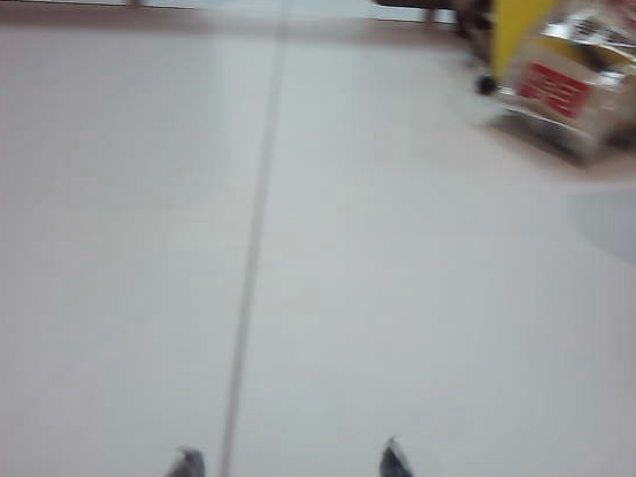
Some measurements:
The approach depth from the fingertips to the crinkly plastic bag at 591,78 is about 37.6 cm.
From the hand's current position, the crinkly plastic bag at 591,78 is to the right.
